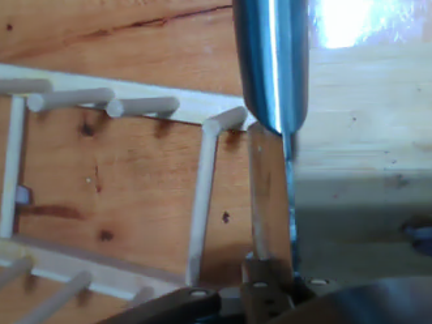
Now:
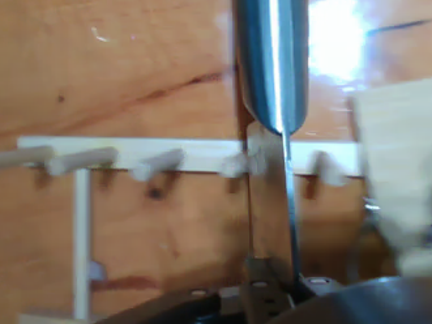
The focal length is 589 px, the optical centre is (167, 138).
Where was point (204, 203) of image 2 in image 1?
[132, 144]
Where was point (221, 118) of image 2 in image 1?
[157, 64]
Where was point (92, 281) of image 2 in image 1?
[18, 203]
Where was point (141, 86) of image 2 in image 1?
[86, 23]
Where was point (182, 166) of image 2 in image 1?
[113, 106]
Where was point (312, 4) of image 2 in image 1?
out of view
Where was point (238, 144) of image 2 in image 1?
[169, 91]
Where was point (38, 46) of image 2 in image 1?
out of view
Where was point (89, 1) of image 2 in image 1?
out of view
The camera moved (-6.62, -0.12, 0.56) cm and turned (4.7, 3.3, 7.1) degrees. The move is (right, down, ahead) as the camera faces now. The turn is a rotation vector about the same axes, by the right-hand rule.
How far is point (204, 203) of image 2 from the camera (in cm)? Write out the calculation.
Same point in image 1: (132, 144)
Lens distortion: small
Corrected for the turn = (132, 144) rotated by (-4.7, -3.3, -7.1) degrees = (102, 199)
Shift in x = 102 − 204 = -102 px
Pixels from centre = 102 − 167 = -65 px
Depth = (focal length × move right − pixels from centre × move ahead) / shift = (589 × (-6.62) − (-65) × 0.56) / (-102) = (-3899.18 − (-36.4)) / (-102) = -3862.78 / (-102) = 37.9 cm
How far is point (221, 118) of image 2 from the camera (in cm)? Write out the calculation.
Same point in image 1: (157, 64)
Lens distortion: small
Corrected for the turn = (157, 64) rotated by (-4.7, -3.3, -7.1) degrees = (117, 116)
Shift in x = 117 − 221 = -104 px
Pixels from centre = 117 − 167 = -50 px
Depth = (focal length × move right − pixels from centre × move ahead) / shift = (589 × (-6.62) − (-50) × 0.56) / (-104) = (-3899.18 − (-28)) / (-104) = -3871.18 / (-104) = 37.2 cm
